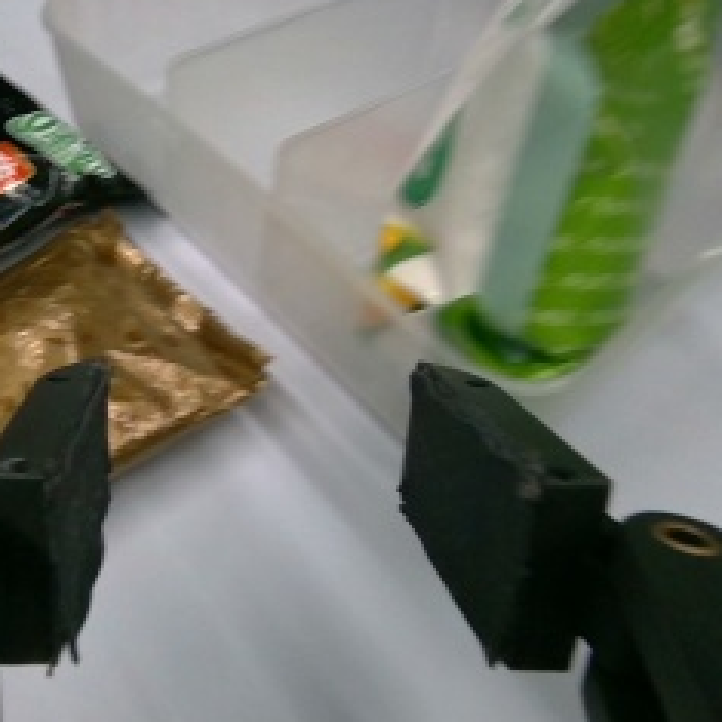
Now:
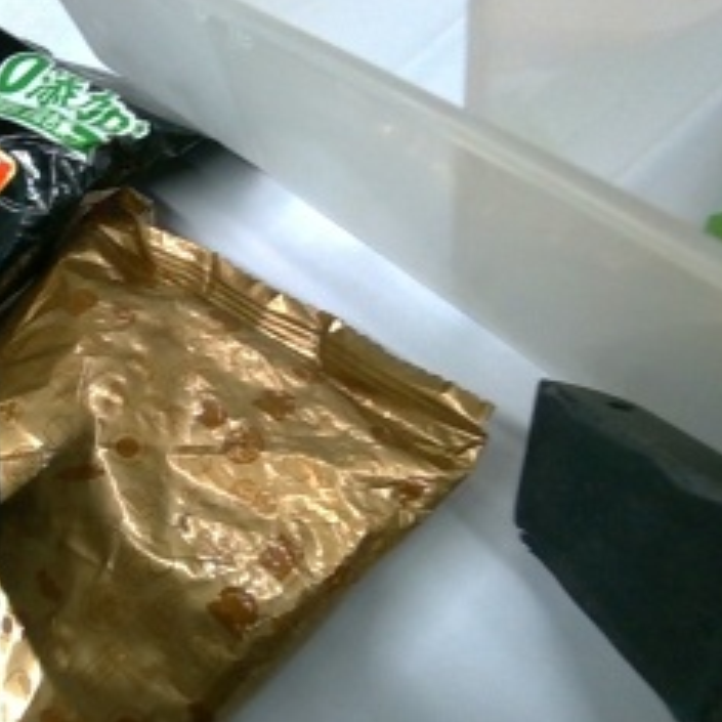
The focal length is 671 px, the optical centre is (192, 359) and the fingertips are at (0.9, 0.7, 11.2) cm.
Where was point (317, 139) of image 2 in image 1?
[202, 203]
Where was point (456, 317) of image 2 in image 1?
[258, 314]
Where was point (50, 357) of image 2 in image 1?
[50, 285]
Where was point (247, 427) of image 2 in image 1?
[152, 346]
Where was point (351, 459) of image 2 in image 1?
[202, 373]
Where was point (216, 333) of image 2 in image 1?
[147, 301]
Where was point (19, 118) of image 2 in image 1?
[37, 147]
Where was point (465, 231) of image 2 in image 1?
[265, 256]
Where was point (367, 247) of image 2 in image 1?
[219, 272]
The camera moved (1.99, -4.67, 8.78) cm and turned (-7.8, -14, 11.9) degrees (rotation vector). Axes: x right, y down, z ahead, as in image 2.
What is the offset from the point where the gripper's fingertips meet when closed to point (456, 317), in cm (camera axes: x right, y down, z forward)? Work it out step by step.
In image 1: (258, 314)
Lens distortion: small
Without the rotation = (258, 314) rotated by (7.8, 14, -11.9) degrees = (412, 184)
Parallax in y = 184 − 317 = -133 px
Pixels from centre = 184 − 359 = -175 px
Depth = (focal length × move down − pixels from centre × move ahead) ÷ parallax = (671 × (-4.67) − (-175) × 8.78) ÷ (-133) = (-3133.57 − (-1536.5)) ÷ (-133) = -1597.07 ÷ (-133) = 12.0 cm
Right of the camera = (x − centre x) × depth ÷ focal length = (456 − 192) × 12.0 ÷ 671 = 4.7 cm
Down from the camera = (y − centre y) × depth ÷ focal length = (317 − 359) × 12.0 ÷ 671 = -0.8 cm
From the fingertips = (right, down, depth) − fingertips = (4.7, -0.8, 12.0) − (0.9, 0.7, 11.2) = (3.8, -1.5, 0.8) cm
Between the fingers? maybe
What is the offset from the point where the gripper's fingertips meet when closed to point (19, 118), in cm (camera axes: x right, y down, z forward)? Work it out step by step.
In image 1: (37, 147)
Lens distortion: small
Without the rotation = (37, 147) rotated by (7.8, 14, -11.9) degrees = (149, 72)
Parallax in x = 149 − 19 = 130 px
Pixels from centre = 149 − 192 = -43 px
Depth = (focal length × move right − pixels from centre × move ahead) ÷ parallax = (671 × 1.99 − (-43) × 8.78) ÷ 130 = (1335.29 − (-377.54)) ÷ 130 = 1712.83 ÷ 130 = 13.2 cm
Right of the camera = (x − centre x) × depth ÷ focal length = (19 − 192) × 13.2 ÷ 671 = -3.4 cm
Down from the camera = (y − centre y) × depth ÷ focal length = (118 − 359) × 13.2 ÷ 671 = -4.7 cm
From the fingertips = (right, down, depth) − fingertips = (-3.4, -4.7, 13.2) − (0.9, 0.7, 11.2) = (-4.3, -5.4, 2.0) cm
Between the fingers? no
